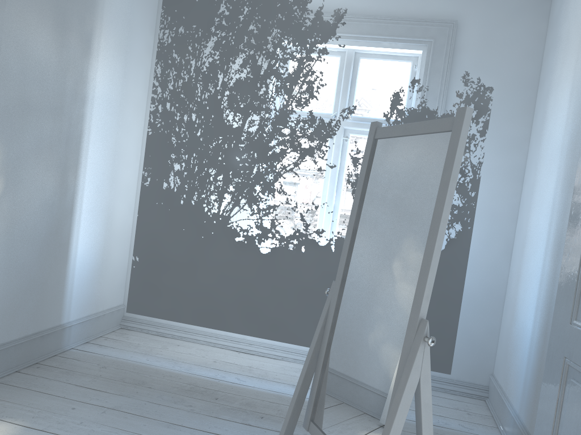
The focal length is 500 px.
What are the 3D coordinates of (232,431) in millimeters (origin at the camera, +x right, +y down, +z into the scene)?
(-285, 1017, 2490)

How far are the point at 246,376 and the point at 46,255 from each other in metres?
1.45

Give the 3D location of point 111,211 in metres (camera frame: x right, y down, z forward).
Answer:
(-1.30, -0.11, 3.66)

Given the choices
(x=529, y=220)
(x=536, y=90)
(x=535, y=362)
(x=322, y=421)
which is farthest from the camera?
(x=536, y=90)

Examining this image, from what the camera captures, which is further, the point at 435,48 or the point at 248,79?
the point at 435,48

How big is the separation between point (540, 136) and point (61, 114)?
9.55ft

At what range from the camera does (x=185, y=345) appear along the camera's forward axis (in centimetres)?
373

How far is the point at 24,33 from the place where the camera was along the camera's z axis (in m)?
2.62

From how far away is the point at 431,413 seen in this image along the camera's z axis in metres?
1.40

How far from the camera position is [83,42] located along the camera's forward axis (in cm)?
309

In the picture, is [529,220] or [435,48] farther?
[435,48]

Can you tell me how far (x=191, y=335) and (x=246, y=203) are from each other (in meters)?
1.27

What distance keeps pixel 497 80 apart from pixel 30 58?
2.88m

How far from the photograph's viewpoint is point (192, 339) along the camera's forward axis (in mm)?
3850

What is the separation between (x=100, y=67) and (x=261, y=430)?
2.46 m

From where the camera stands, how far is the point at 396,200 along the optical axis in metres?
1.61

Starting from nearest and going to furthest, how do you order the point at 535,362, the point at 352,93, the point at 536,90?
the point at 535,362 < the point at 536,90 < the point at 352,93

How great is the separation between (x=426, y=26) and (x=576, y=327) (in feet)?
8.15

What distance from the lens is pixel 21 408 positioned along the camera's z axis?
2.44m

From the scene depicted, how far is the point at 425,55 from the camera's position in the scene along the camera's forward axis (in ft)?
11.4

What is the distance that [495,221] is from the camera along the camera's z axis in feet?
11.2

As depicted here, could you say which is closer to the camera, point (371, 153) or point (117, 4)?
point (371, 153)

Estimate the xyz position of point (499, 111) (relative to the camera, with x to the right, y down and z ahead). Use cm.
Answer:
(141, -78, 340)
